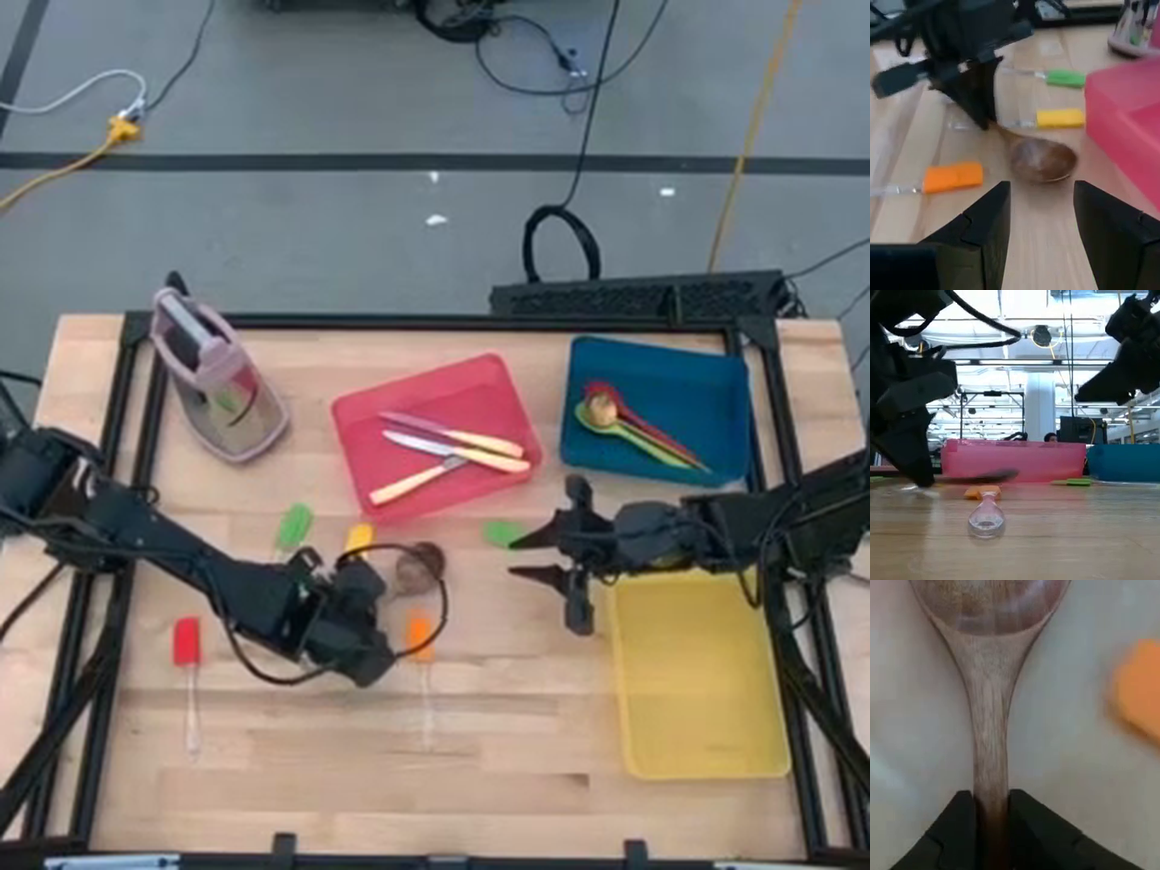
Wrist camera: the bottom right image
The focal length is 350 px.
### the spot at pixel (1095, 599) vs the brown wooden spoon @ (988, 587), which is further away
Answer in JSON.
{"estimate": "spot at pixel (1095, 599)"}

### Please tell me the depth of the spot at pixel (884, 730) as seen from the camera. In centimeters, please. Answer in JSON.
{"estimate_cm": 12.1}

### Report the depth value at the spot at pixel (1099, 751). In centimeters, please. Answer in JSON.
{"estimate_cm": 13.1}

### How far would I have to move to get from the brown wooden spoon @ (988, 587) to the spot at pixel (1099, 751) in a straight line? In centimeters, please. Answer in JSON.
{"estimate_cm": 6.8}

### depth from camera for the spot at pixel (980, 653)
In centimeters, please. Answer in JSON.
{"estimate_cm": 10.8}

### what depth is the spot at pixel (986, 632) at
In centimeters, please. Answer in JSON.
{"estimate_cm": 10.9}

